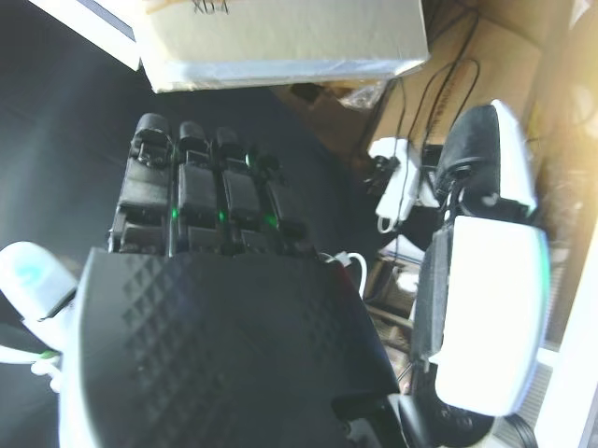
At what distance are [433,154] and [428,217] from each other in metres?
0.243

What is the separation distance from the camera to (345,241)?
932 millimetres

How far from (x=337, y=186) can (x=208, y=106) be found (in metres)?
0.385

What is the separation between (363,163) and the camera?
79.1 cm

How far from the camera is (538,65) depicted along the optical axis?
0.537 metres

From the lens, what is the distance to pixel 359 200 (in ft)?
2.983

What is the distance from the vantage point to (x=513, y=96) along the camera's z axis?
545mm

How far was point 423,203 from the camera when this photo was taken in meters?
0.815

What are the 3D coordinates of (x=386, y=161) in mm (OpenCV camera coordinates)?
(180, -197, 724)

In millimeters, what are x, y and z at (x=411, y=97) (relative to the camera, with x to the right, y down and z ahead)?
(229, -333, 689)

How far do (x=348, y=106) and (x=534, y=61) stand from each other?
1.588 ft

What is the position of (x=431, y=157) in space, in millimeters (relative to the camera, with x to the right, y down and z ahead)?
(252, -184, 640)

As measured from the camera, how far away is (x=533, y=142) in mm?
563

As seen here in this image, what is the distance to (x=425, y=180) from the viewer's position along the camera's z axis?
71.3 centimetres

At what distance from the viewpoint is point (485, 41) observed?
61.1cm
